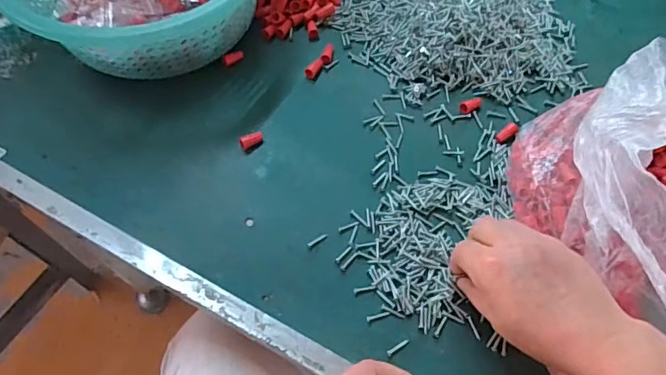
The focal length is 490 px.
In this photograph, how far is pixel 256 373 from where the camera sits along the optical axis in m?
0.42

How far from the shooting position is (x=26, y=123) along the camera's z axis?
0.50 metres

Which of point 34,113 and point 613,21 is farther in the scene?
point 613,21

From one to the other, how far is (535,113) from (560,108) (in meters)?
0.02

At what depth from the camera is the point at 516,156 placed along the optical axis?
465 mm

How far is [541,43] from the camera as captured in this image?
0.55 metres

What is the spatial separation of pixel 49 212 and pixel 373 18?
38.8 centimetres

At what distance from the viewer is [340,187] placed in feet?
1.54

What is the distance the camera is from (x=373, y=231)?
445 millimetres

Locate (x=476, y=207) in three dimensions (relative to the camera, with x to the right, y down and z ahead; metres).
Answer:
(0.132, 0.019, 0.456)

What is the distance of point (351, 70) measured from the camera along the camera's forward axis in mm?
533

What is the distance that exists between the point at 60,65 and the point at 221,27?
191 millimetres

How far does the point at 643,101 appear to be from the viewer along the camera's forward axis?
37.2 centimetres

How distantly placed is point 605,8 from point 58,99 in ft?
2.06

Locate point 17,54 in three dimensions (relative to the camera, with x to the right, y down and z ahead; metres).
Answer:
(-0.342, -0.145, 0.536)

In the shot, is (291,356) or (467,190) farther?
(467,190)

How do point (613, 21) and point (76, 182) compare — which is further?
point (613, 21)

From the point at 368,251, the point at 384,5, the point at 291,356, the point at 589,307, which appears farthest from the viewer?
the point at 384,5

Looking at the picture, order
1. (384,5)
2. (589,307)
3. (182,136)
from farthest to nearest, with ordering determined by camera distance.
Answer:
(384,5)
(182,136)
(589,307)

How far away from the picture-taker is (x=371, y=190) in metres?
0.47

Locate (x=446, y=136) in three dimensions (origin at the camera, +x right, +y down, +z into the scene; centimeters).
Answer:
(11.4, -5.1, 49.6)

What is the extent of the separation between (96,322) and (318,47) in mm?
926

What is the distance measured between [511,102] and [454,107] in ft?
0.21
